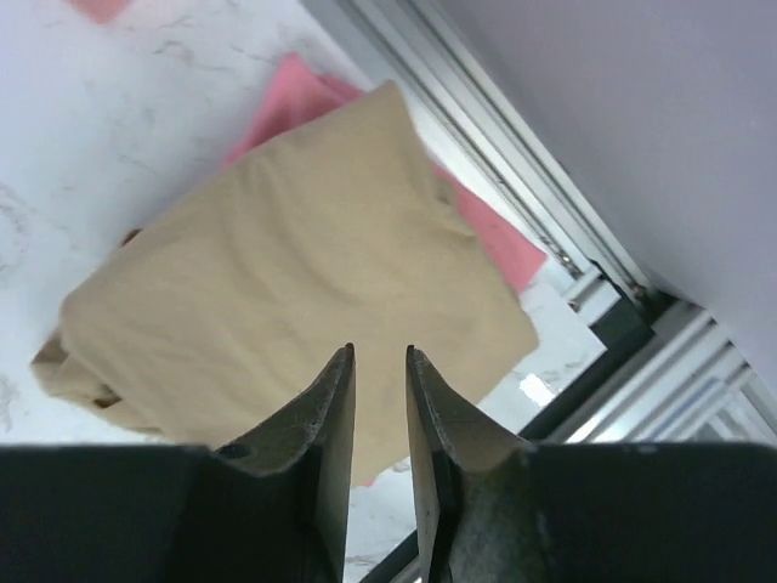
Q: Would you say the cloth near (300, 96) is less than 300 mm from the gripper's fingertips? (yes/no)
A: yes
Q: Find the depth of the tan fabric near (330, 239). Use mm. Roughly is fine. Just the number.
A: 246
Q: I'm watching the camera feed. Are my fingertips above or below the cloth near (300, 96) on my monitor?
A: below
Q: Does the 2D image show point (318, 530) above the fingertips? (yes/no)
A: no
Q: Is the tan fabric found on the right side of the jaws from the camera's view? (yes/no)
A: no
